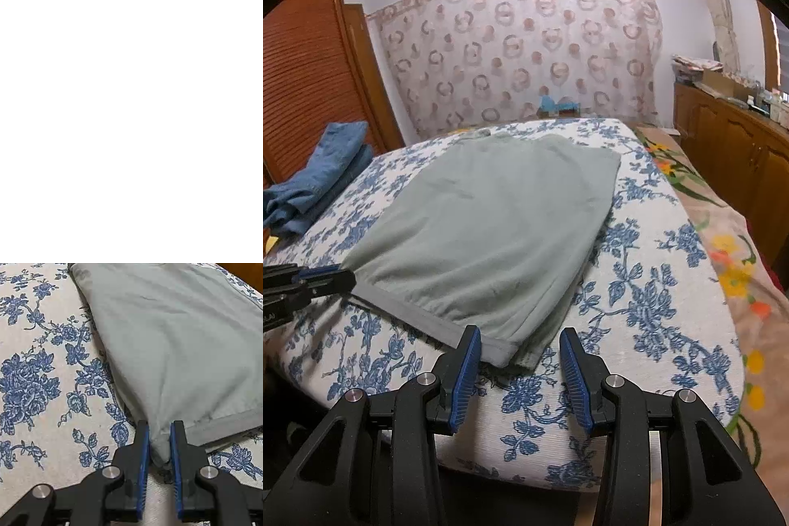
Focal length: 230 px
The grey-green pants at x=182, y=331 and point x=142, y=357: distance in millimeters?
53
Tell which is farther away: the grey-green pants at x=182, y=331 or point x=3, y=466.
grey-green pants at x=182, y=331
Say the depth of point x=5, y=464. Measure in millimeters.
114
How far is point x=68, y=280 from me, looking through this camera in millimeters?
242
